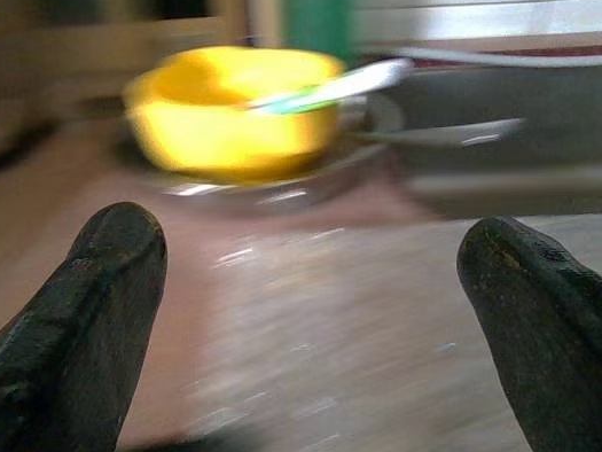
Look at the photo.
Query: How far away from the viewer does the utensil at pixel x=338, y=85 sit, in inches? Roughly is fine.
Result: Approximately 7 inches
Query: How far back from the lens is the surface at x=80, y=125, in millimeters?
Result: Approximately 335 millimeters
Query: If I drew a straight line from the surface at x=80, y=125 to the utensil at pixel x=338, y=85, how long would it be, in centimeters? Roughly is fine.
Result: Approximately 24 centimeters
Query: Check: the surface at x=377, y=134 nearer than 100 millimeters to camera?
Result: No
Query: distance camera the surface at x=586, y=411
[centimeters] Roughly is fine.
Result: Approximately 7 centimeters
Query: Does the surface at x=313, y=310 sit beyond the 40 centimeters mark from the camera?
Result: No
